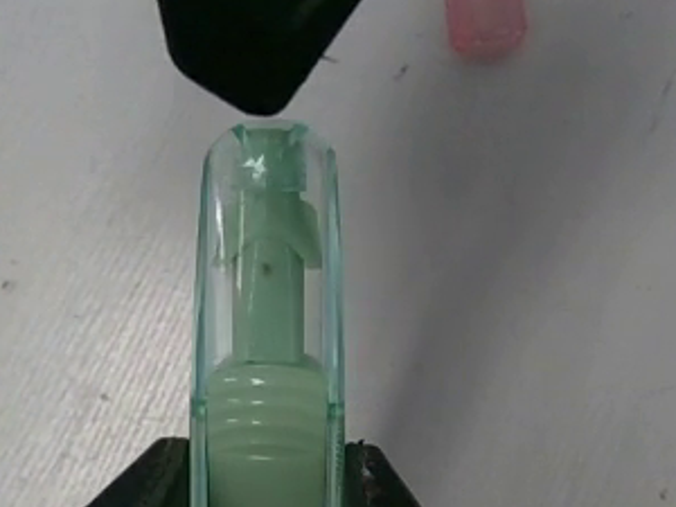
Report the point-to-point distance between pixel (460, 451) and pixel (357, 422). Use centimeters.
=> 3.7 centimetres
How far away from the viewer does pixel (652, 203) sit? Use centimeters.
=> 32.9 centimetres
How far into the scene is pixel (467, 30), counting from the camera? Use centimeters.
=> 33.3 centimetres
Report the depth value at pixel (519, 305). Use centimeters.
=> 31.8 centimetres
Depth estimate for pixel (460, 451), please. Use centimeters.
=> 30.3 centimetres
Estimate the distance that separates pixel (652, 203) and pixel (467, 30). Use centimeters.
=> 9.2 centimetres
